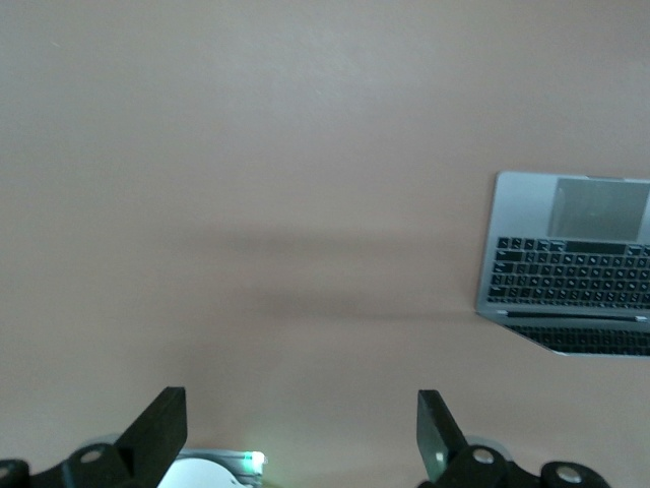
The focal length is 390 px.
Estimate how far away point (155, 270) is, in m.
0.562
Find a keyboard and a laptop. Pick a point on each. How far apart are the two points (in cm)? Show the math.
Keyboard: at (535, 271), depth: about 57.2 cm
Laptop: at (565, 275), depth: about 57.5 cm
Gap in the image plane: about 4.6 cm
Depth gap = 57.5 - 57.2 = 0.3 cm
Straight-line distance = sqrt(gap in the image plane^2 + depth gap^2) = sqrt(4.6^2 + 0.3^2) = 4.6 cm
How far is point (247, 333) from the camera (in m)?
0.591
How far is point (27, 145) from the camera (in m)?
0.512
